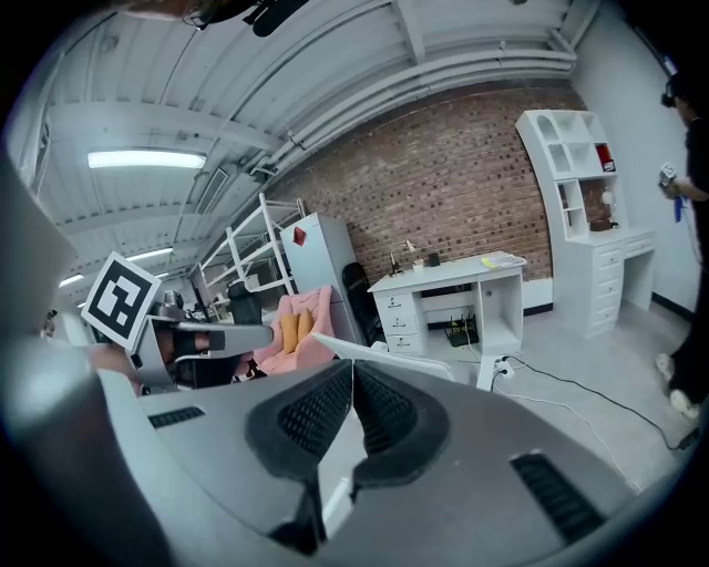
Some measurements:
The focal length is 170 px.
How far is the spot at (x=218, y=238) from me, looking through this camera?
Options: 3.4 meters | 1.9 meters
3.4 meters
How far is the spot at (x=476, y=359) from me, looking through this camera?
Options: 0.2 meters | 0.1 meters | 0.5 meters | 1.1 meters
1.1 meters
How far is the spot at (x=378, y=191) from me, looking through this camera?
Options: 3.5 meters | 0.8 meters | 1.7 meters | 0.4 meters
1.7 meters
